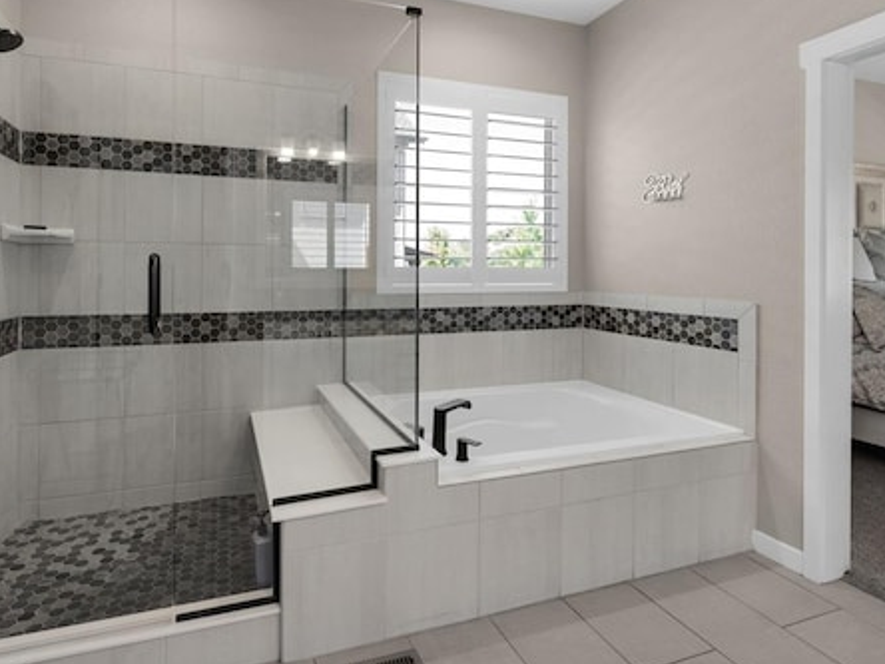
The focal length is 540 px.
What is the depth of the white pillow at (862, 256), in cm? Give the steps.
Endpoints: (858, 235), (858, 281)
True size ≈ 32.3 cm
Size in pixels = 281 − 235 = 46 px
Depth = focal length × true size / size in pixels = 540 × 32.3 / 46 = 379.2 cm
